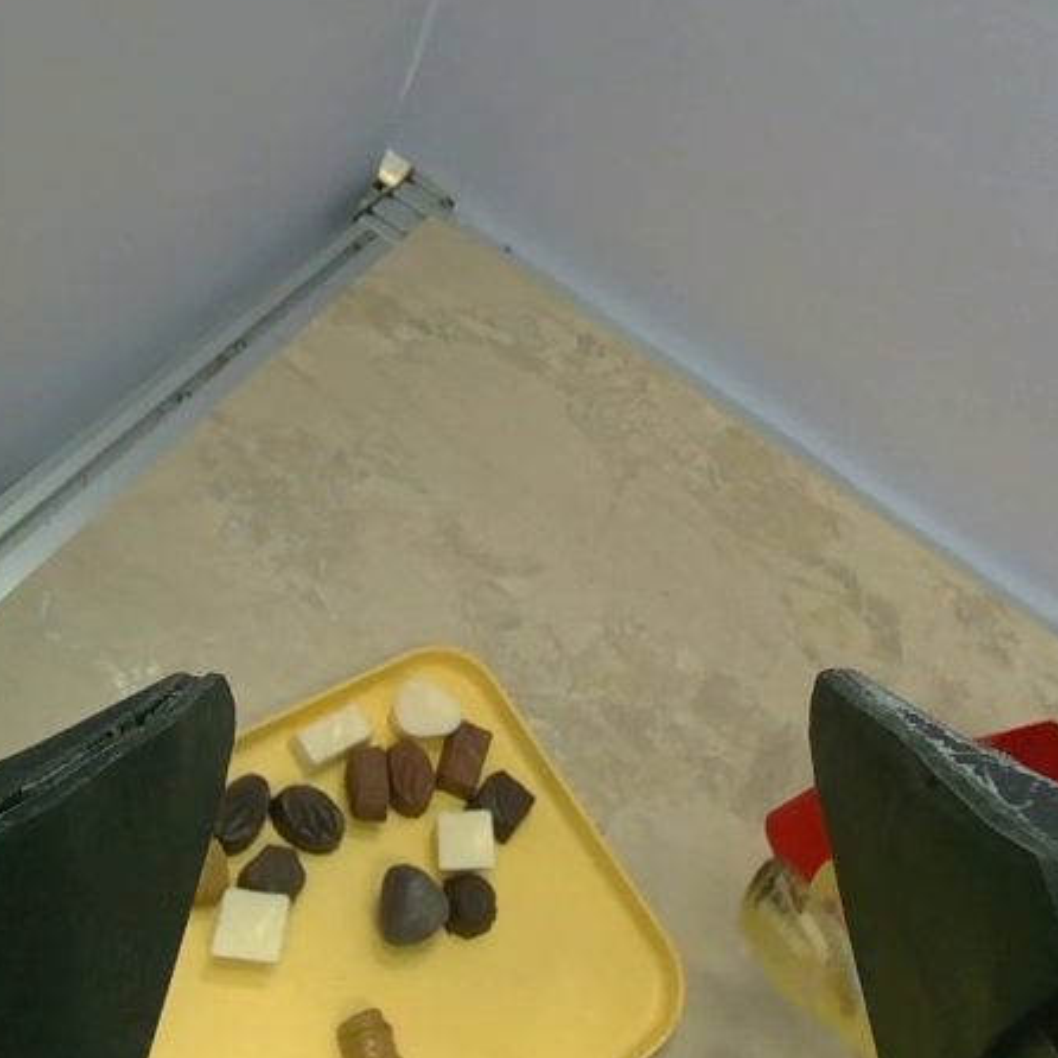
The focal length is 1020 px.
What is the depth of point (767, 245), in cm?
70.5
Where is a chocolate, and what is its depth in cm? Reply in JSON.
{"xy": [307, 819], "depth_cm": 45.1}
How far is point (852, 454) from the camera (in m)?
0.779
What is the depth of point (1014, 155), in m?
0.607
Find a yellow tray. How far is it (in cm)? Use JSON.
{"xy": [544, 999], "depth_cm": 46.2}
